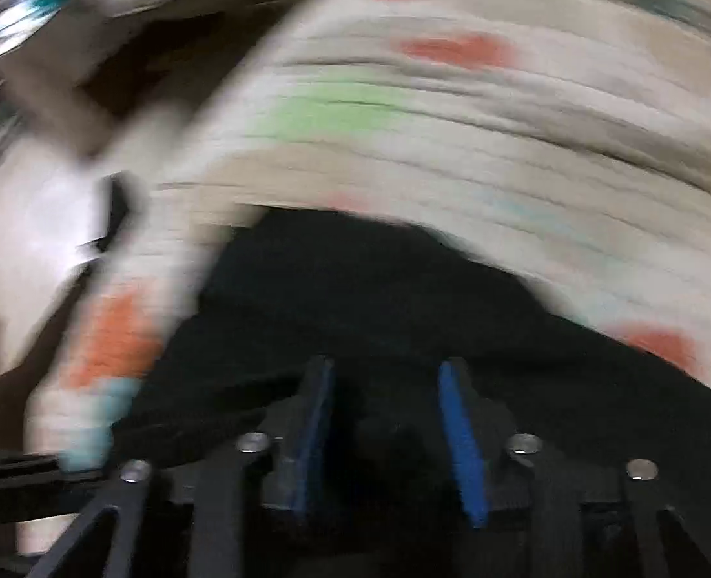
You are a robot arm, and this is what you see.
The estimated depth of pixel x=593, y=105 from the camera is 0.186 m.
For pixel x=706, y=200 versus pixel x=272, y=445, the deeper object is pixel x=706, y=200.
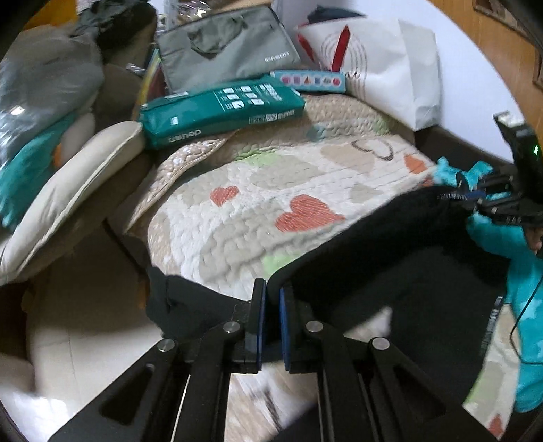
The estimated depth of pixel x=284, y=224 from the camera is 0.289 m.
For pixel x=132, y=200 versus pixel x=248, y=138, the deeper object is pixel x=248, y=138.
